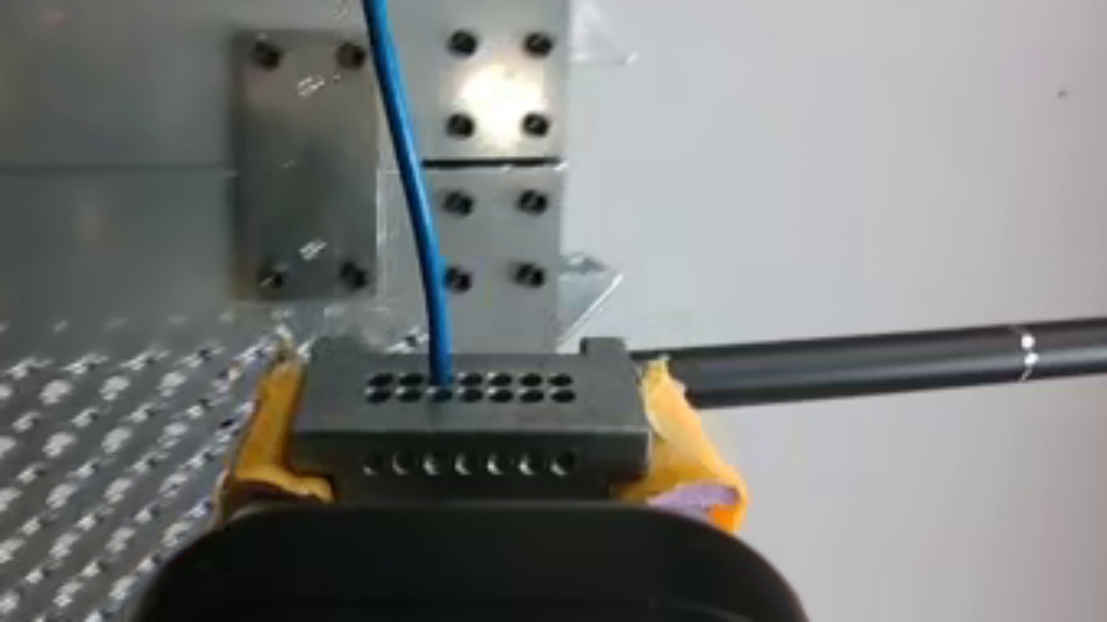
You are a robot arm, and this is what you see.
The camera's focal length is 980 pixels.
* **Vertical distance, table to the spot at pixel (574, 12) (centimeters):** 0
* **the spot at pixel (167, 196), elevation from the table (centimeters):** 2
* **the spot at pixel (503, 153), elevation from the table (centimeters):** 2
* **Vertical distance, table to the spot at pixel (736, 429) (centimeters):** 0
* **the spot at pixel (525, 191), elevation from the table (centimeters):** 2
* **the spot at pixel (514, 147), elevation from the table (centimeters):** 2
